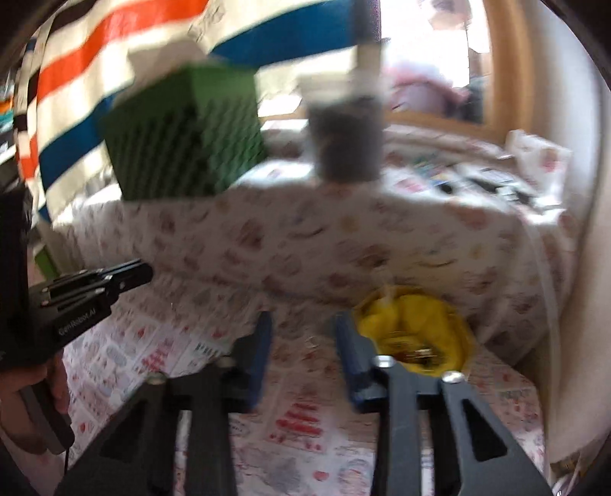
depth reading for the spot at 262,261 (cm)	27.2
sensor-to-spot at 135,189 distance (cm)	22.8
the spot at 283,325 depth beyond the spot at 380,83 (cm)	11.0
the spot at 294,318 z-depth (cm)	26.4
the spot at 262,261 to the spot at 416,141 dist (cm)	24.0
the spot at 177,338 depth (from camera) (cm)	24.2
